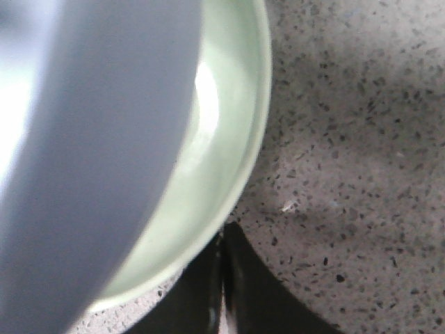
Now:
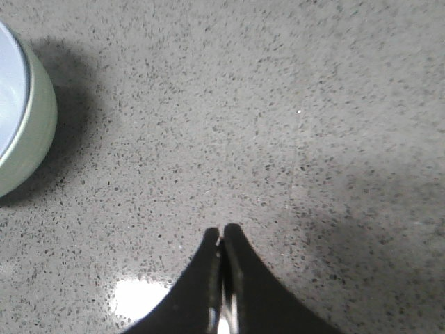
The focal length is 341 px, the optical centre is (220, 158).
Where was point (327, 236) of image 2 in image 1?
out of view
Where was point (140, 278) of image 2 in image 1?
out of view
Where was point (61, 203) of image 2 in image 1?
hidden
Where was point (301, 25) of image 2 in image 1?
out of view
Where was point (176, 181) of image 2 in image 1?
out of view
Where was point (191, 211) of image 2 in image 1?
out of view
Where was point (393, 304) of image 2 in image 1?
out of view
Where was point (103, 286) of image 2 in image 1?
out of view
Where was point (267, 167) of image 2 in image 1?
out of view
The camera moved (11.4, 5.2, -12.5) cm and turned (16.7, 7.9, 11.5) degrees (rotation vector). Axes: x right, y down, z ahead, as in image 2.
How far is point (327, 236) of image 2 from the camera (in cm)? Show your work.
In image 1: out of view, so can't triangulate
Depth: about 20.3 cm
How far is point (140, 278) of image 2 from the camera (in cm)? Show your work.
In image 1: out of view, so can't triangulate
Depth: about 22.0 cm
